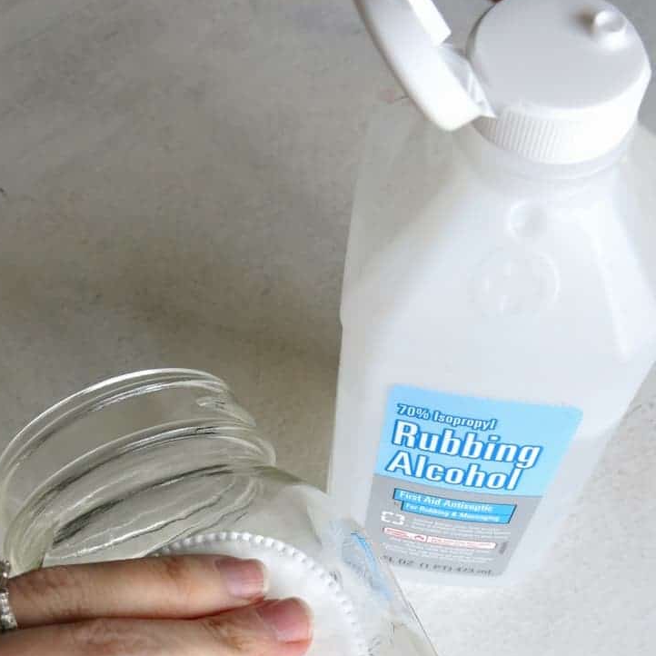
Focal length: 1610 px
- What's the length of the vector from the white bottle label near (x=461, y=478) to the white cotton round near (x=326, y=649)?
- 0.062 m
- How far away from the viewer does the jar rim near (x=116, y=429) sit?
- 0.473 m
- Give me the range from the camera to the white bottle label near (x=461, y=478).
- 0.446 m
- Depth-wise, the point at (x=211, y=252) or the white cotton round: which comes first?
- The white cotton round
